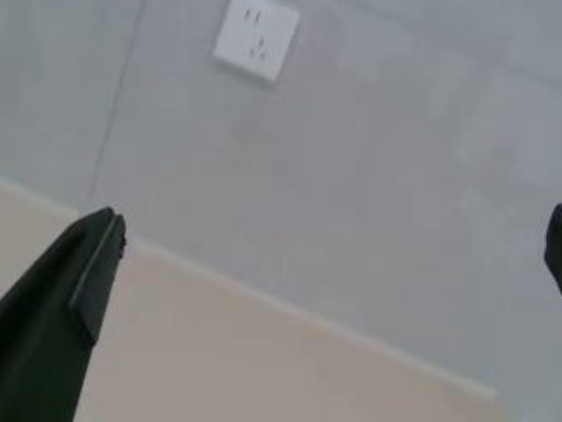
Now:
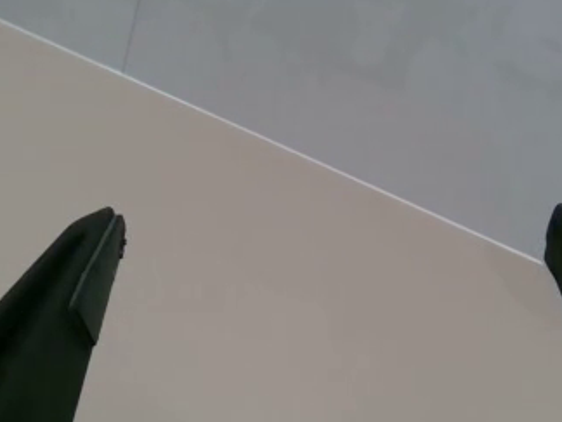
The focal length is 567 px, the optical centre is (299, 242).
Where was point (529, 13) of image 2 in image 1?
[474, 149]
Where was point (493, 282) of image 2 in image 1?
[452, 412]
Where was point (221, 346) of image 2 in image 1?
out of view
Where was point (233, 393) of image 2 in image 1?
out of view
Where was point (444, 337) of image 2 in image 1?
out of view
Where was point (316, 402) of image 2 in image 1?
out of view
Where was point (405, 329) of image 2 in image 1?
out of view
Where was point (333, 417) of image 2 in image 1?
out of view
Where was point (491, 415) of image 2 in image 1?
out of view
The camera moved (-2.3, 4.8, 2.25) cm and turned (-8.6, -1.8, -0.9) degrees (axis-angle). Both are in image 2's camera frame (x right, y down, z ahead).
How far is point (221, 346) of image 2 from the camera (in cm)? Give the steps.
Match in image 1: out of view, so can't triangulate
Estimated depth: about 37.8 cm
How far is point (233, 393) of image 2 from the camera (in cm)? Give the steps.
Match in image 1: out of view, so can't triangulate
Estimated depth: about 35.5 cm
